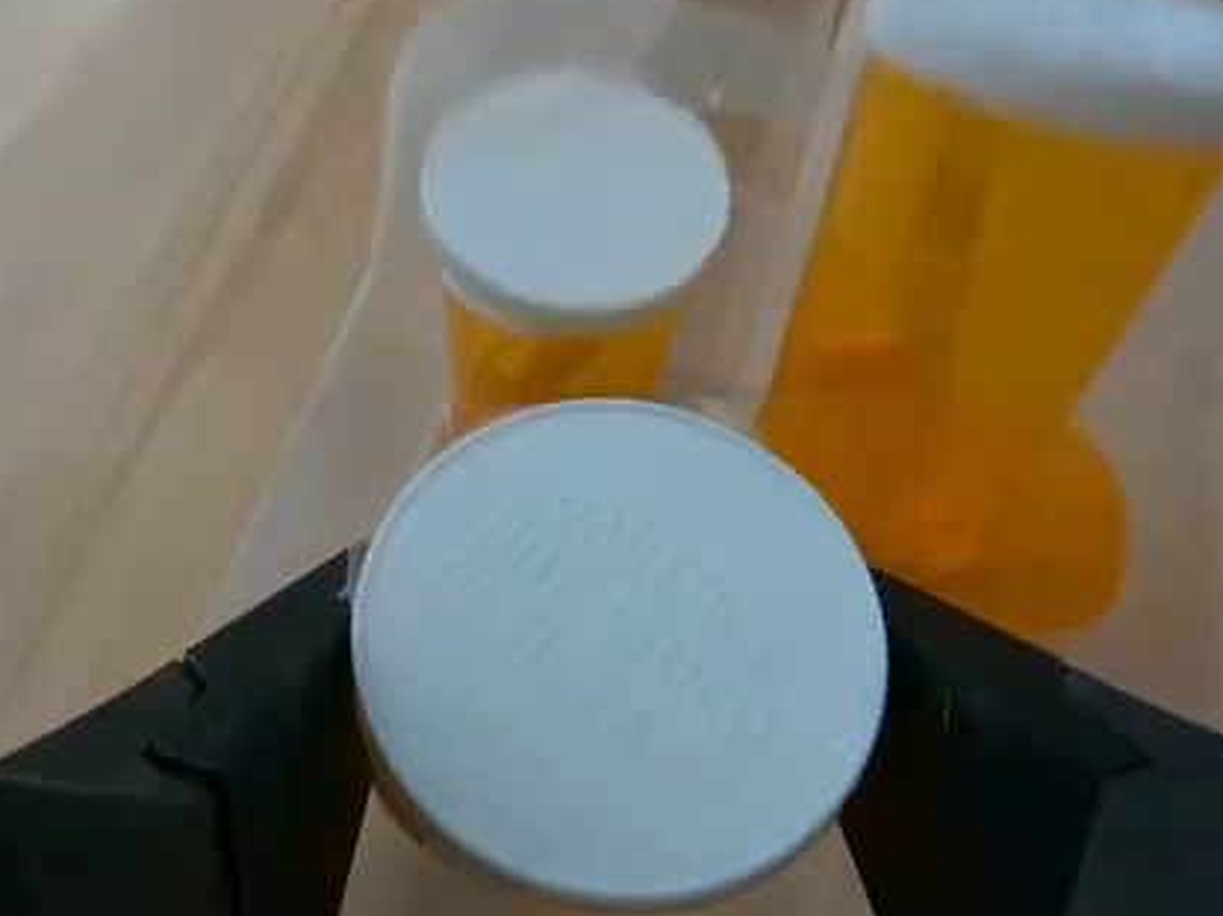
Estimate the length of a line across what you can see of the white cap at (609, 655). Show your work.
Actual size ≈ 4.4 cm
Endpoints: (355, 655), (885, 655)
Size in the image = 885 - 355 = 530 px
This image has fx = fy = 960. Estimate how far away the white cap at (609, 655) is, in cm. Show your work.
Distance = focal length · actual size / size in the image = 960 · 4.4 / 530 = 8.0 cm
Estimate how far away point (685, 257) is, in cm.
13.4
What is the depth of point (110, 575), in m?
0.184
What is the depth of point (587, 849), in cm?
7.2
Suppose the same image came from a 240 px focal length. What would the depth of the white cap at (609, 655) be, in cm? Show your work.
Distance = focal length · actual size / size in the image = 240 · 4.4 / 530 = 2.0 cm
